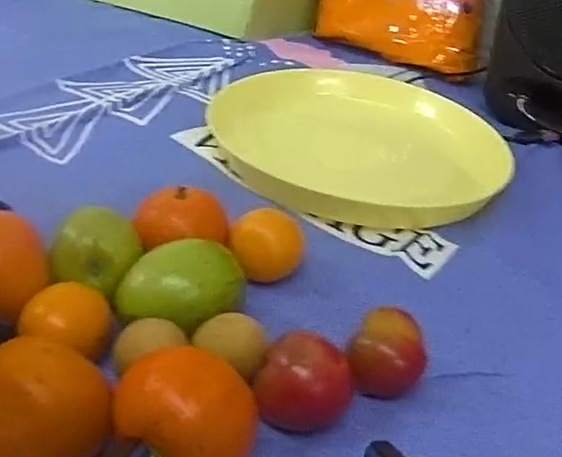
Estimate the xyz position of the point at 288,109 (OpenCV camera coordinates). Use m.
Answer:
(0.005, -0.080, 0.409)

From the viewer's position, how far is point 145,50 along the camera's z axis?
474 mm

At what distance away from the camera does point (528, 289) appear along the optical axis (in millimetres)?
280

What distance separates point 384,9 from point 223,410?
0.431 metres

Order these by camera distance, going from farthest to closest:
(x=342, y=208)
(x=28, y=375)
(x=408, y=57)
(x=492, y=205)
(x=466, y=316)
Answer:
1. (x=408, y=57)
2. (x=492, y=205)
3. (x=342, y=208)
4. (x=466, y=316)
5. (x=28, y=375)

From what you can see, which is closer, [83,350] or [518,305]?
[83,350]

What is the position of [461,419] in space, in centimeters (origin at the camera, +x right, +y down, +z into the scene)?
(6.6, 6.7, 20.9)

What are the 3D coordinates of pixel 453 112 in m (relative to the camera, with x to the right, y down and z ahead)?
(0.118, -0.081, 0.409)

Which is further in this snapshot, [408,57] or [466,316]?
[408,57]

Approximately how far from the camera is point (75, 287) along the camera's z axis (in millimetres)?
203

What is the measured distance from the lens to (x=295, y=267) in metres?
0.260

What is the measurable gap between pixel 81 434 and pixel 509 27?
0.408 meters

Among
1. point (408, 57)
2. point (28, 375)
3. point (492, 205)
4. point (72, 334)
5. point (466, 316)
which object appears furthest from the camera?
point (408, 57)

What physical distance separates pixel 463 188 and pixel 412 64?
209mm

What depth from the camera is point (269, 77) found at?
0.416m

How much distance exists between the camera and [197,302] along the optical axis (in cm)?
21.1

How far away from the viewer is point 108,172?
31.6cm

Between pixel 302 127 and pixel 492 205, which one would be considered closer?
pixel 492 205

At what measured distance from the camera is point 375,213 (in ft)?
0.977

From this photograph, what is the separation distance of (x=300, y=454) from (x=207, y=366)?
0.047 meters

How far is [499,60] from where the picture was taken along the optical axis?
17.34 inches

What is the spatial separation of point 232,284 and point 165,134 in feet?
0.542

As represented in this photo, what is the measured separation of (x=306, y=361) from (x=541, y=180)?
0.258m
